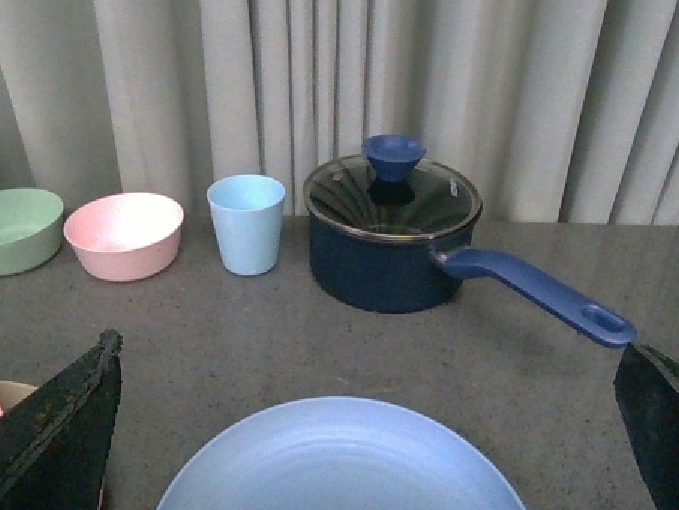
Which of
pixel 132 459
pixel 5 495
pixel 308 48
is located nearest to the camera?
pixel 5 495

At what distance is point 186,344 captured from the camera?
1.694 feet

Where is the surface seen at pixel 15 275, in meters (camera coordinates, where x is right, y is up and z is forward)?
(-0.328, -0.021, 0.590)

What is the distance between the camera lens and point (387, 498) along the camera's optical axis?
394 millimetres

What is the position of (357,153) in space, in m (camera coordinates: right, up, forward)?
(0.020, 0.114, 0.669)

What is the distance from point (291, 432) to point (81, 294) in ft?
0.911

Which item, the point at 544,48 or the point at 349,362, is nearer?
the point at 349,362

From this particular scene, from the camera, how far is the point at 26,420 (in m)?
0.076

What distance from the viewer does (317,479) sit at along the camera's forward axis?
15.82 inches

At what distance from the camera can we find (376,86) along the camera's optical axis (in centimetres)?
62.5

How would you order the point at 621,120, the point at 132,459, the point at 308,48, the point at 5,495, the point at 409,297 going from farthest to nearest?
the point at 621,120, the point at 308,48, the point at 409,297, the point at 132,459, the point at 5,495

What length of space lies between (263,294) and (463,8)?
1.139ft

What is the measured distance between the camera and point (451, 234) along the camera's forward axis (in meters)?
0.521

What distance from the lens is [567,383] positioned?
0.497m

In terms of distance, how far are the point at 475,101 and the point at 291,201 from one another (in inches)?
9.30

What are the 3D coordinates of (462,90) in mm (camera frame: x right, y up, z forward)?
(131, 176, 635)

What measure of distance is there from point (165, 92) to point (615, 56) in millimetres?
471

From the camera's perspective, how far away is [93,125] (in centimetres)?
67.4

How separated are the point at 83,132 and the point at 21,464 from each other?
2.227ft

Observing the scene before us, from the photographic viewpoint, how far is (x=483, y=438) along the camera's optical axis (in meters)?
0.446

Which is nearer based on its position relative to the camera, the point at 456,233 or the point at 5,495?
the point at 5,495

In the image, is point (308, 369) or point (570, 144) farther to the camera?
point (570, 144)

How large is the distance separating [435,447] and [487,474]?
39mm
